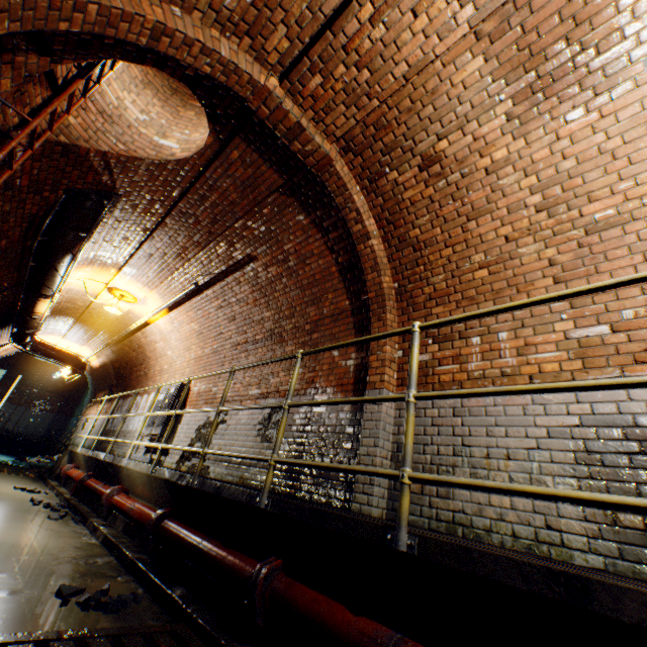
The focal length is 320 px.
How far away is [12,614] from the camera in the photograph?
2.11 meters

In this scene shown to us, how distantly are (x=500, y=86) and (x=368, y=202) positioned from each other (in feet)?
5.76

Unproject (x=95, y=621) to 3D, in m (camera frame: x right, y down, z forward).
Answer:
(-1.59, 2.07, 2.25)

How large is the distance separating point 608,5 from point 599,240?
69.1 inches

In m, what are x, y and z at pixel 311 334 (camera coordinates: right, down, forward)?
(-0.19, 0.18, 5.38)

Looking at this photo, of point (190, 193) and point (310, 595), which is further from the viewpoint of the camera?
point (190, 193)

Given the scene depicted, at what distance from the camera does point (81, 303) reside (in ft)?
32.8

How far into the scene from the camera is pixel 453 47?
9.73 feet

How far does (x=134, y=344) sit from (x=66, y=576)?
961 cm

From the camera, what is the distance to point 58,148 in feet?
12.4

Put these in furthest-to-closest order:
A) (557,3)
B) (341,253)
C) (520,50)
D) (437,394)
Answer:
(341,253)
(520,50)
(557,3)
(437,394)

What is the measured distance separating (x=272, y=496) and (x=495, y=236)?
10.9 ft

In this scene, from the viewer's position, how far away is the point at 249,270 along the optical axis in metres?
6.21

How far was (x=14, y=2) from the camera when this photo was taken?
1.95 metres

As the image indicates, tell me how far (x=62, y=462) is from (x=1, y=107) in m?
8.64

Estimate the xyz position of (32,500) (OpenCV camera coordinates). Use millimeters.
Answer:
(-5152, 3145, 5734)

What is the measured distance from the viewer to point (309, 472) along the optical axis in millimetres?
4215

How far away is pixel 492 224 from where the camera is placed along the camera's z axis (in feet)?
11.4

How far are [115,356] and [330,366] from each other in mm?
11907

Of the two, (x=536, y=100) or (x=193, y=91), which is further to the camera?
(x=193, y=91)

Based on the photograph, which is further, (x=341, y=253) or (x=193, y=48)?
(x=341, y=253)

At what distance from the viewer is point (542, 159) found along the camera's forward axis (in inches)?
121

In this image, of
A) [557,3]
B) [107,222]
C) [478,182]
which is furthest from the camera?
[107,222]
